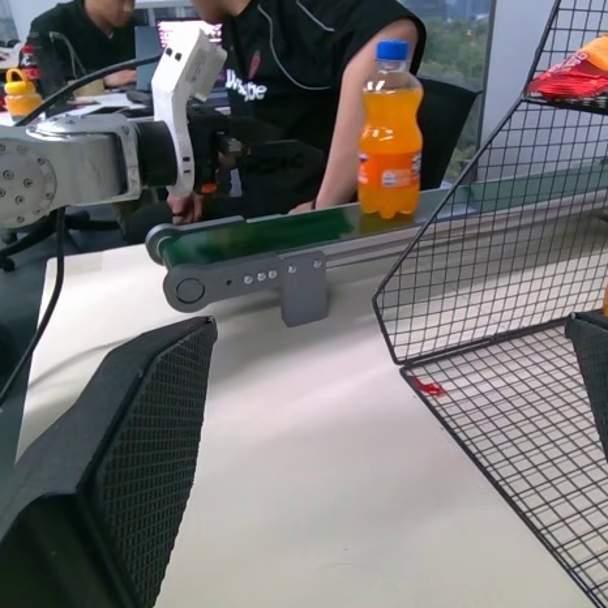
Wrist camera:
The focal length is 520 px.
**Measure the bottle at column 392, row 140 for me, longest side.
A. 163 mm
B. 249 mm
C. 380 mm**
A.

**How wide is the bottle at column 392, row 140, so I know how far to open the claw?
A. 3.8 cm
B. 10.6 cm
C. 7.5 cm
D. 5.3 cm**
D.

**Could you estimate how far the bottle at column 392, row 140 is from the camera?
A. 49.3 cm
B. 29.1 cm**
A.

